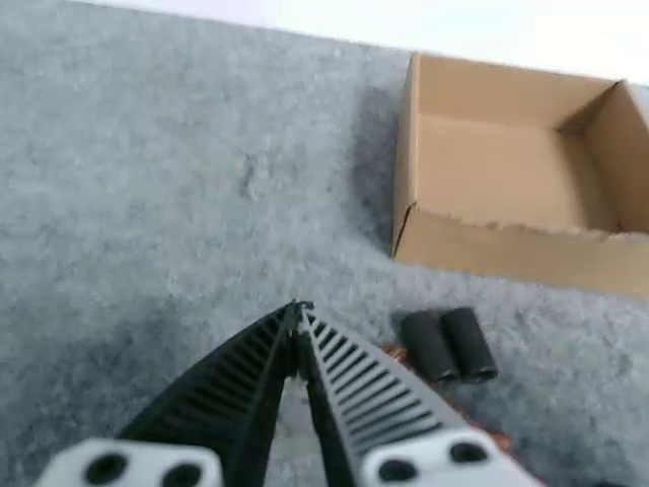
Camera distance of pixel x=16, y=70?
Roughly 0.363 m
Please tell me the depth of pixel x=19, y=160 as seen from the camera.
Roughly 0.298 m
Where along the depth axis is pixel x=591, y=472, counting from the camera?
Roughly 0.199 m
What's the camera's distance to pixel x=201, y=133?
Roughly 0.327 m
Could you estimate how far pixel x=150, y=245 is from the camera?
Roughly 0.261 m
